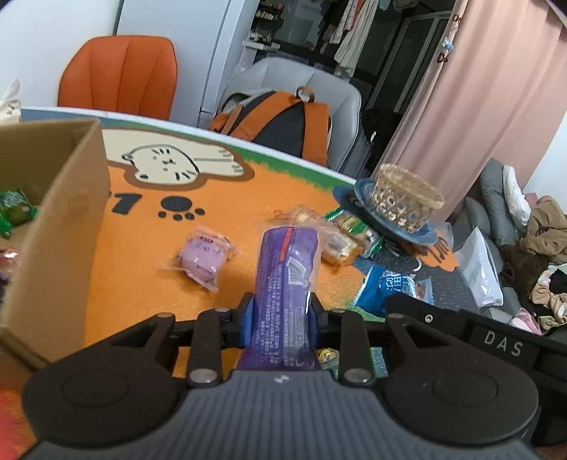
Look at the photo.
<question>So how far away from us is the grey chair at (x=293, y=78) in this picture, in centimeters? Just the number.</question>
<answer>76.8</answer>
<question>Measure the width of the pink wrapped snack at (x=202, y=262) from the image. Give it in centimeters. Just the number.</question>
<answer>3.8</answer>
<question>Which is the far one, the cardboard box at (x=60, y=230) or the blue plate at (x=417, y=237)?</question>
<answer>blue plate</answer>
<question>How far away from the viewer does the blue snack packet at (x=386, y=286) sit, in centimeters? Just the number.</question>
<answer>17.6</answer>
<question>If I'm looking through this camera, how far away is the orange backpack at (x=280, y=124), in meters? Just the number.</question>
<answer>0.684</answer>
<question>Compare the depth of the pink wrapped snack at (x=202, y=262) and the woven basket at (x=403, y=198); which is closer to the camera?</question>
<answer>pink wrapped snack</answer>
